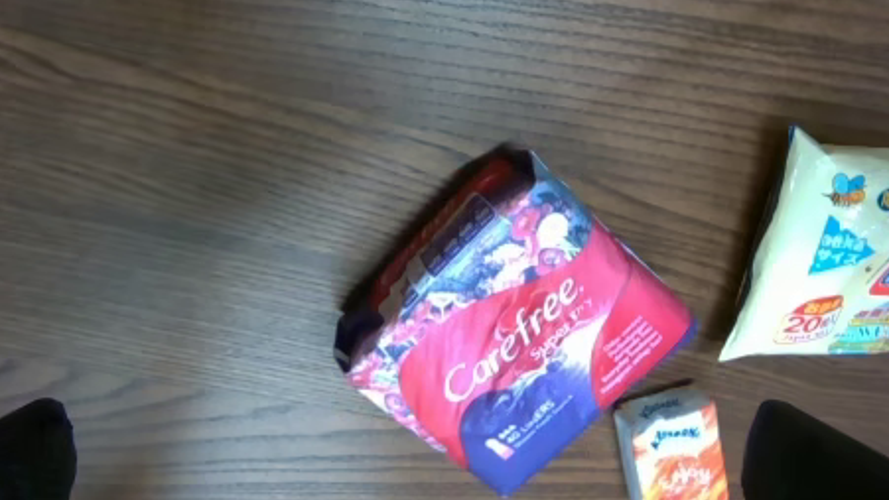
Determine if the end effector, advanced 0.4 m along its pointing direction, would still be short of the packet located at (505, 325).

No.

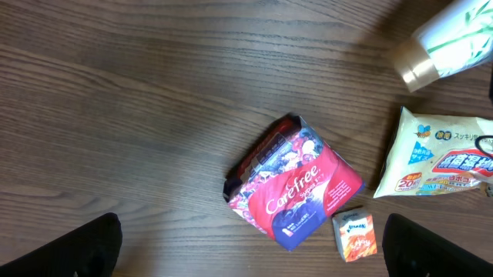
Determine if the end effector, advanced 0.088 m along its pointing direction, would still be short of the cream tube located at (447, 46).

Yes.

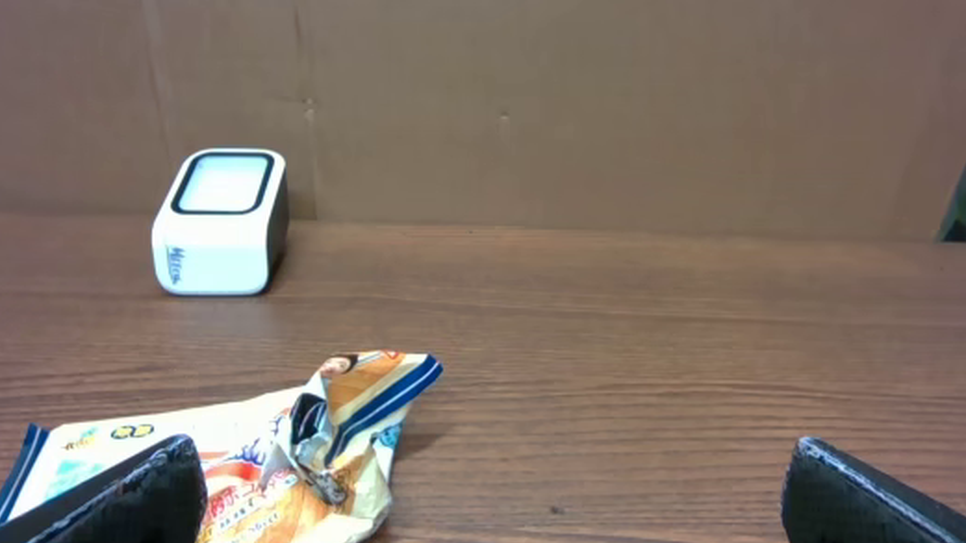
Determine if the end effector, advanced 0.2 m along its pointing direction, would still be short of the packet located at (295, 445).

No.

